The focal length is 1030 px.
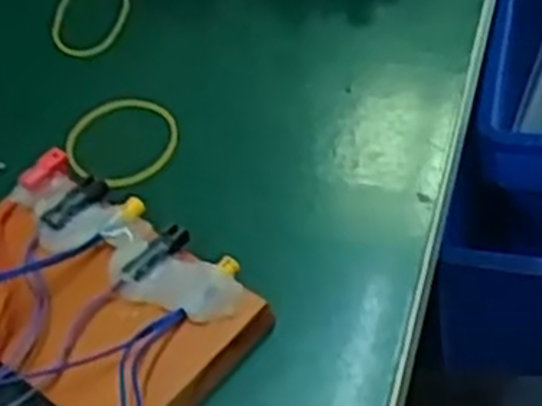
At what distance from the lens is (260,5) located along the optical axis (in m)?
0.496

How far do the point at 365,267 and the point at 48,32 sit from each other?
0.212 meters

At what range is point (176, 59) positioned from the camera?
46.9 centimetres

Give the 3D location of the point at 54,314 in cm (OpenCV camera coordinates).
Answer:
(-7.7, 3.9, 37.3)

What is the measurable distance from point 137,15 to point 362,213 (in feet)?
0.582

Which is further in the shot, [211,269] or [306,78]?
[306,78]

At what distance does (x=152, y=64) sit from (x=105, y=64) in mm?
24

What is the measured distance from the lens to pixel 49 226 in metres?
0.388

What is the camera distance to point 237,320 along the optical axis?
1.159ft

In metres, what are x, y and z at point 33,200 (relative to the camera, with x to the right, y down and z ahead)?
(-0.091, -0.001, 0.401)

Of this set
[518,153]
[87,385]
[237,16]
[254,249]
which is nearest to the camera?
[87,385]

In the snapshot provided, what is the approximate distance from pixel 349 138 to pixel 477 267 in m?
0.341

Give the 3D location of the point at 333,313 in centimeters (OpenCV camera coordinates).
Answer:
(2.2, 3.9, 36.3)

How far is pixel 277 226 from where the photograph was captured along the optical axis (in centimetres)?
38.8

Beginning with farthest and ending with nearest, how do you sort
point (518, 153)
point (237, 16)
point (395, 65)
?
point (518, 153)
point (237, 16)
point (395, 65)

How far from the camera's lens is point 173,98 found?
1.471 feet

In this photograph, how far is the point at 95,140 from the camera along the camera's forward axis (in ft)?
1.465

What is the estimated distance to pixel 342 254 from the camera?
37.8cm

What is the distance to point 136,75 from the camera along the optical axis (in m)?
0.458

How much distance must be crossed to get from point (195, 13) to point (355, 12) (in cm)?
7.9

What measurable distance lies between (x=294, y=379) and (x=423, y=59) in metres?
0.166

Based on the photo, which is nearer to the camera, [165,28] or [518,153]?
[165,28]

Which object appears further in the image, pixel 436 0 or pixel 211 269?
pixel 436 0
